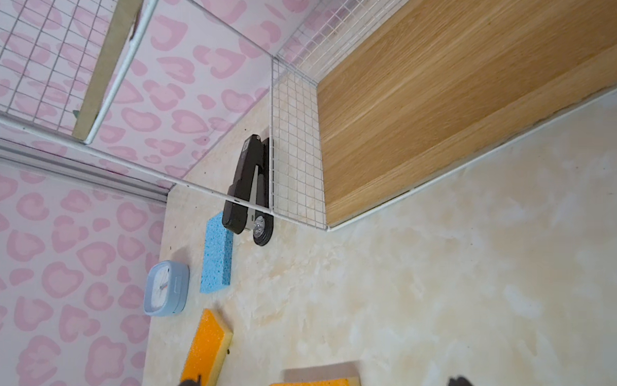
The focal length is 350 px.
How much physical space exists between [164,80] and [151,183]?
368mm

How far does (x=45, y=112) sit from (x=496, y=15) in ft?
2.529

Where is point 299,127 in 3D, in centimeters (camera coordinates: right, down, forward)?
(-1.2, -8.6, 49.0)

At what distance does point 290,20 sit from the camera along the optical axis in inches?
20.63

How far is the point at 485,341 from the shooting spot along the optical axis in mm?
235

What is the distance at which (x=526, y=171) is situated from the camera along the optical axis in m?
0.243

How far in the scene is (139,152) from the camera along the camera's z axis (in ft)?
2.619

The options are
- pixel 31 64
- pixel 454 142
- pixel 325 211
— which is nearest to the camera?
pixel 454 142

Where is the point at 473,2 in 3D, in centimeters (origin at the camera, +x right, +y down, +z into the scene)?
(14.5, -15.5, 30.0)

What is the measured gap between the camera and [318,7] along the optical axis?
509 millimetres

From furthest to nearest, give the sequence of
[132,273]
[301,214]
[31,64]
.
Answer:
1. [132,273]
2. [31,64]
3. [301,214]

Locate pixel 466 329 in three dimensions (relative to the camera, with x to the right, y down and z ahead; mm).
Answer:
(116, 94, 247)

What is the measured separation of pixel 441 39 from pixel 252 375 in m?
0.411

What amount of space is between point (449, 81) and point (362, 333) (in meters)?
0.226

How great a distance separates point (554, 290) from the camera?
0.212m

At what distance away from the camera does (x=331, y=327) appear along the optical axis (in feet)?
1.145

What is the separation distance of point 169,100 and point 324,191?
423 millimetres

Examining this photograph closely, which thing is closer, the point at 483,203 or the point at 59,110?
the point at 483,203

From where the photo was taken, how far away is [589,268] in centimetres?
20.1

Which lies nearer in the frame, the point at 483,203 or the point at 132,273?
the point at 483,203

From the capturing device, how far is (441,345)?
25.9cm

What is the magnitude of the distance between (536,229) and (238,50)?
1.627ft

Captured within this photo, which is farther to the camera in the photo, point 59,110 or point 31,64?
point 59,110
